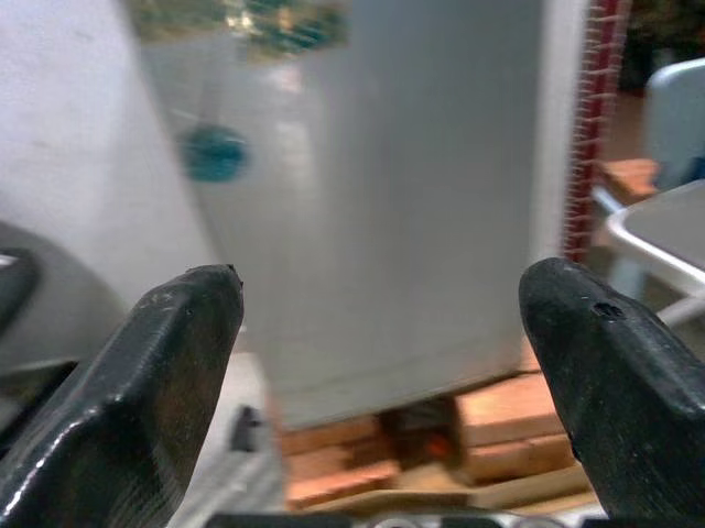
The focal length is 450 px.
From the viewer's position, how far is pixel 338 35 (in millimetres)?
468

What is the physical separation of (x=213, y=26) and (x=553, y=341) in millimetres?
474

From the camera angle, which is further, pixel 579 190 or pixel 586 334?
pixel 579 190

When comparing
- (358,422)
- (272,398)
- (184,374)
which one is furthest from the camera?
(358,422)

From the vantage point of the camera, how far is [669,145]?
888 millimetres

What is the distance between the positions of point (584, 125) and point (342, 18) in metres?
0.771

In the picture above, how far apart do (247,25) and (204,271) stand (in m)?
0.437

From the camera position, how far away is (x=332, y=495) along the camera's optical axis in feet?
2.773

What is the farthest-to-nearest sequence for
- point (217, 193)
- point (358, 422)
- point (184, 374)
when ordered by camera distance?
point (358, 422) → point (217, 193) → point (184, 374)

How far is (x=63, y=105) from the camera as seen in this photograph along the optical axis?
90.7 centimetres

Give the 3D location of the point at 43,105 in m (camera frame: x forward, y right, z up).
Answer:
(0.902, -0.646, 0.322)

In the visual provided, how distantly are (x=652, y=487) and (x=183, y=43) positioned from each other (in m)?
0.511

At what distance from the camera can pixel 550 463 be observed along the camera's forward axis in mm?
842

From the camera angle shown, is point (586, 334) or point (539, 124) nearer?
point (586, 334)

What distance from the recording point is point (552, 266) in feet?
0.312

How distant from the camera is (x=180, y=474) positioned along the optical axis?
7.1 centimetres

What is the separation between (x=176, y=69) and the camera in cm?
45.9

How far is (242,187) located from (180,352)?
494mm

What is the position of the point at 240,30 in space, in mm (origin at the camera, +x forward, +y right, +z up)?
(449, -119, 236)

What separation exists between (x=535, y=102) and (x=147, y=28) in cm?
45.6

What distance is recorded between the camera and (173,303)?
2.92 inches

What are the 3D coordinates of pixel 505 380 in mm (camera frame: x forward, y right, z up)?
(851, 284, -229)
